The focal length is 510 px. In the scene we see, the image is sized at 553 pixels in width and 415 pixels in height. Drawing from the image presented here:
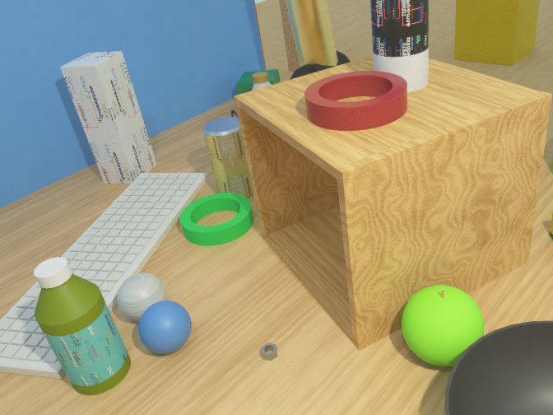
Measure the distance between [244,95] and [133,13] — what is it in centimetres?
52.3

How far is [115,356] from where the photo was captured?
539mm

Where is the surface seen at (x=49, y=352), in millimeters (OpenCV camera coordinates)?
(-250, 161, 581)

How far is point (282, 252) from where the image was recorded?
68.1cm

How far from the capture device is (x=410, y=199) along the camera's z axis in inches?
18.51

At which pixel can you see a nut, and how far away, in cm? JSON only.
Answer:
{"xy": [268, 348], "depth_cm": 55.2}

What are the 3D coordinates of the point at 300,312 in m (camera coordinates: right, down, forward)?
(0.029, 0.122, 0.596)

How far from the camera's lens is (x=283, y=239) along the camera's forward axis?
2.318 ft

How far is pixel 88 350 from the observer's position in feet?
1.68

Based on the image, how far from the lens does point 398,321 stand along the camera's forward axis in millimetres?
542

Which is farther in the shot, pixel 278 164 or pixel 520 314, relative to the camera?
pixel 278 164

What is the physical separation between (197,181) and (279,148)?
25.7 cm

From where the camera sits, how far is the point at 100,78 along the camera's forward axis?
83.7 centimetres

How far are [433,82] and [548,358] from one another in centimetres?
30.8

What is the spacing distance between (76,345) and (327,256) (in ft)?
1.01

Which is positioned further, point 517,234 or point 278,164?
point 278,164

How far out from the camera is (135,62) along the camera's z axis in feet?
3.42

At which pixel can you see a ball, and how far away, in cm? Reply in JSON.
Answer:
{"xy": [164, 327], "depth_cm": 54.3}

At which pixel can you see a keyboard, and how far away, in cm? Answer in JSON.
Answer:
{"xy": [94, 261], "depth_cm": 72.4}
